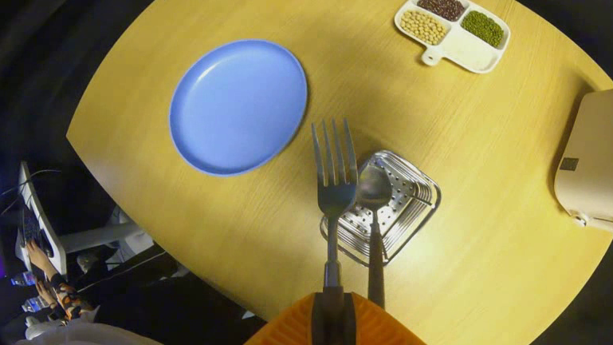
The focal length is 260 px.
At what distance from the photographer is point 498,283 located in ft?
0.815

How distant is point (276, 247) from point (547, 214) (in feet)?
1.249

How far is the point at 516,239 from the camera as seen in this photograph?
0.820 feet

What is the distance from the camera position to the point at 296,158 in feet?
1.043

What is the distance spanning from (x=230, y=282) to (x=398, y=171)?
0.285m

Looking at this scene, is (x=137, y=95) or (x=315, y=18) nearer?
(x=315, y=18)

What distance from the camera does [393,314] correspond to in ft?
0.906

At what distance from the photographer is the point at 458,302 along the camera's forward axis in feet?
0.849

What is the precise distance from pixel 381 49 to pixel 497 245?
33.3 cm

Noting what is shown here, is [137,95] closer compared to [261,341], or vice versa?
[261,341]

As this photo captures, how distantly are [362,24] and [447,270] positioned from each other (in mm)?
400

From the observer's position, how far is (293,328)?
9.4 cm

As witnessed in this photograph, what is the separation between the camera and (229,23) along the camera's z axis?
1.178ft

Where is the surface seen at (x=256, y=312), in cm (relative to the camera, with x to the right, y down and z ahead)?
(-8.0, 22.9, 32.5)

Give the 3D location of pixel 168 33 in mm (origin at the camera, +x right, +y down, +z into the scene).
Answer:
(-279, -317, 390)

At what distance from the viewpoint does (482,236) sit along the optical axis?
0.262 metres

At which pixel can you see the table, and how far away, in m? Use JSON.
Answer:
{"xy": [457, 137], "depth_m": 0.279}
